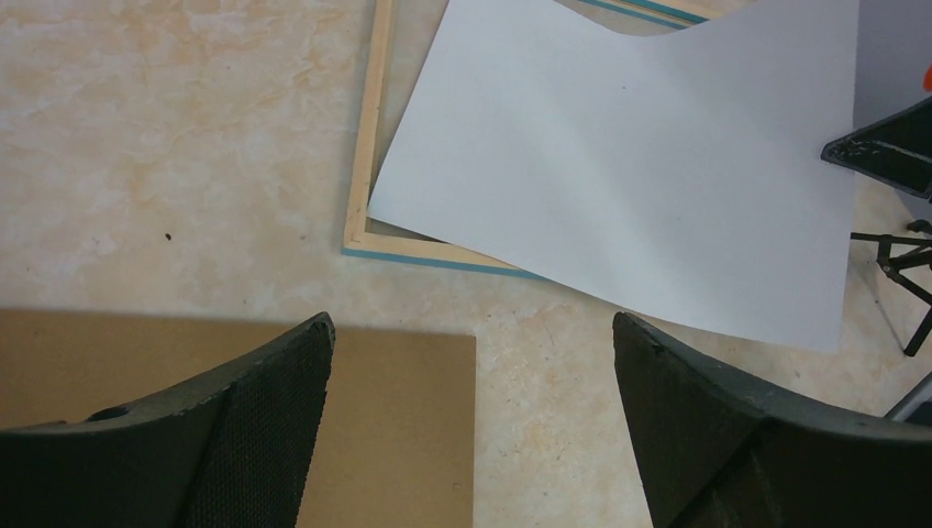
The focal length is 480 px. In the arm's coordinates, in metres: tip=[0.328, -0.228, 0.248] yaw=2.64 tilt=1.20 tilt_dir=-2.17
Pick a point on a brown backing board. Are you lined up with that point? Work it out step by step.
Brown backing board: at (86, 362)
Where the gripper would land, going straight down: (396, 382)
Gap right in the image ~ -0.204 m
Gap up in the image ~ 0.006 m
Image right, in the arm's axes = (cos(yaw), sin(yaw)) = (cos(2.64), sin(2.64)) = (-0.877, 0.481)
Image up, in the arm's axes = (-sin(yaw), cos(yaw)) = (-0.481, -0.877)
Move = gap right * image right + gap up * image up = -0.204 * (-0.877, 0.481) + 0.006 * (-0.481, -0.877) = (0.176, -0.103) m
New position = tip + move = (0.328, -0.228) + (0.176, -0.103) = (0.504, -0.331) m
Distance to move = sqrt(0.176**2 + (-0.103)**2) = 0.204 m
Lined up (within 0.02 m)? 0.204 >= 0.02, so no
